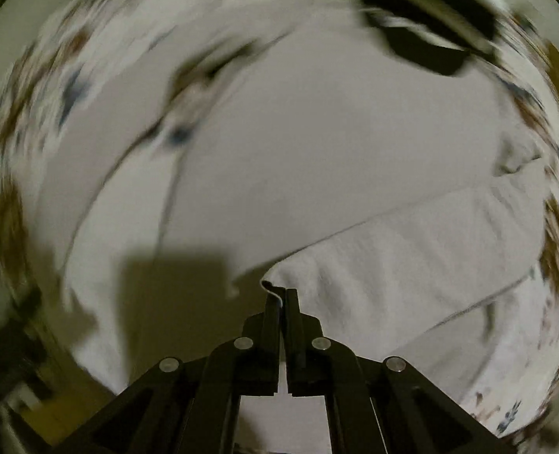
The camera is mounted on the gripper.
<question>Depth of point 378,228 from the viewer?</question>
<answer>Approximately 13.0 centimetres</answer>
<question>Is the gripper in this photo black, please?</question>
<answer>Yes, the gripper is black.</answer>
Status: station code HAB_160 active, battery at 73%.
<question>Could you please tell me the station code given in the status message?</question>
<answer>The station code is HAB_160.</answer>
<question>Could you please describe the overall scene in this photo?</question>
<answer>A black two-fingered gripper reaches in from the bottom of the view, with its tips at the edge of a piece of plain grey fabric. The grey fabric is spread out with some folds, and it lies over a patterned, multicoloured surface that shows around the edges.</answer>
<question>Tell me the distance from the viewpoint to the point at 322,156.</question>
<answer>Approximately 13.6 centimetres</answer>
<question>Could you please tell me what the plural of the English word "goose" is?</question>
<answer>The plural of "goose" is "geese".</answer>
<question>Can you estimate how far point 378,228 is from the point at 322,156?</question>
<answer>Approximately 5.4 centimetres</answer>
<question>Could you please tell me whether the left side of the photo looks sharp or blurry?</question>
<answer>The left side of the photo looks blurry.</answer>
